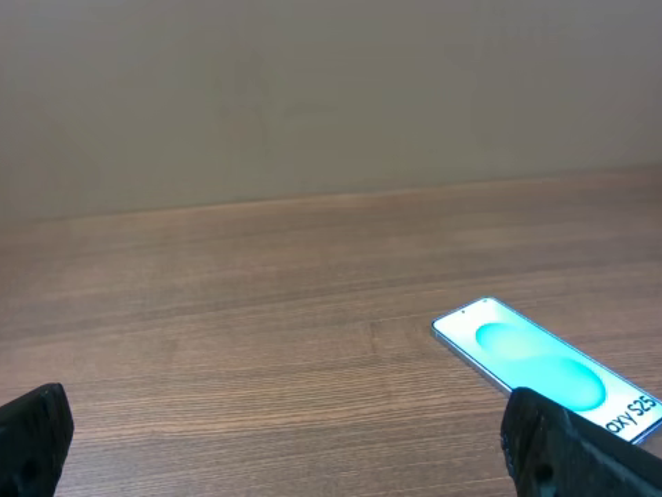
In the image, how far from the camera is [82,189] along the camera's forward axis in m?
0.580

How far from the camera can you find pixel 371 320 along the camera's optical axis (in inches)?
15.40

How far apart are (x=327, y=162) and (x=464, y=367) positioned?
356 mm

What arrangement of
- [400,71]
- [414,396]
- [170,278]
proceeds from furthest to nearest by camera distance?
[400,71] > [170,278] > [414,396]

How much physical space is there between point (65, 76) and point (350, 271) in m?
0.411

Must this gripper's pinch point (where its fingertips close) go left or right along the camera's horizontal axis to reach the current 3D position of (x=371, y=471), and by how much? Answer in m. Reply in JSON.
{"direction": "right", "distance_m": 0.033}

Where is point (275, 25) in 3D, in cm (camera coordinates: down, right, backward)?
(-26.1, -6.6, -51.9)

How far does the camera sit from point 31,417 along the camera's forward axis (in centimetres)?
7.5

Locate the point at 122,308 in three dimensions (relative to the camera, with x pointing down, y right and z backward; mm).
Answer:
(58, -202, -417)

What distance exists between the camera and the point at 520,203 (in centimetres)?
58.4

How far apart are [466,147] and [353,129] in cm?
16.1

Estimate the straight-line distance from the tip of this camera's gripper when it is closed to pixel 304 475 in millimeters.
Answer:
200

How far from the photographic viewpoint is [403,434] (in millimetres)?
291

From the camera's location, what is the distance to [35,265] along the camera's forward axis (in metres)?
0.489

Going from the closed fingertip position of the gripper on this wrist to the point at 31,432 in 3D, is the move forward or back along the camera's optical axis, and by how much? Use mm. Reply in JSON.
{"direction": "back", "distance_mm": 19}

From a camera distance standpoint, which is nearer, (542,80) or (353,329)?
(353,329)

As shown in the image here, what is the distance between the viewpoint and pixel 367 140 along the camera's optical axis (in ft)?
1.983

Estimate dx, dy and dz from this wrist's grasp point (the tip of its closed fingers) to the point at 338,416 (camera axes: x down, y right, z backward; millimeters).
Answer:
(79, 13, -209)

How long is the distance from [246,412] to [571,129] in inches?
22.86

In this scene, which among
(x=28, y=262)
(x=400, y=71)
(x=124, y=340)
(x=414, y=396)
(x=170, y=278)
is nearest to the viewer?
(x=414, y=396)

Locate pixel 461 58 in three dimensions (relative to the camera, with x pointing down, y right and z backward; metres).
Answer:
(-0.236, 0.161, -0.570)

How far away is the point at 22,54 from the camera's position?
0.490 meters

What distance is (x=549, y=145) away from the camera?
64.7cm

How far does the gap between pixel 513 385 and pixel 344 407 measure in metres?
0.118

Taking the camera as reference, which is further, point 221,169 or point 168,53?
point 221,169

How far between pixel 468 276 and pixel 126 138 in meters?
0.444

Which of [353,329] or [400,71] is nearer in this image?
[353,329]
